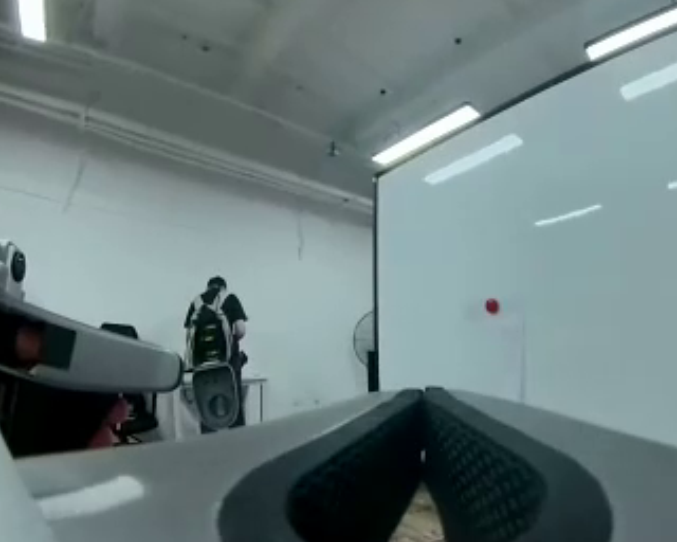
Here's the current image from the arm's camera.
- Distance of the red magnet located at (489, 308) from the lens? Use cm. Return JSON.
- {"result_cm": 61.4}
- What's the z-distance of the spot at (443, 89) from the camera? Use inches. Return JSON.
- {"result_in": 117.1}
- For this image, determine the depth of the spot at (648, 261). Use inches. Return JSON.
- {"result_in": 13.8}
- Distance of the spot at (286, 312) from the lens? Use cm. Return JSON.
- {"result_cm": 348.1}
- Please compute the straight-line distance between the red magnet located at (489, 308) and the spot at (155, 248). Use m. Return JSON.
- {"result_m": 3.099}
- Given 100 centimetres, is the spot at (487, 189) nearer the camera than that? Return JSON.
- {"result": true}
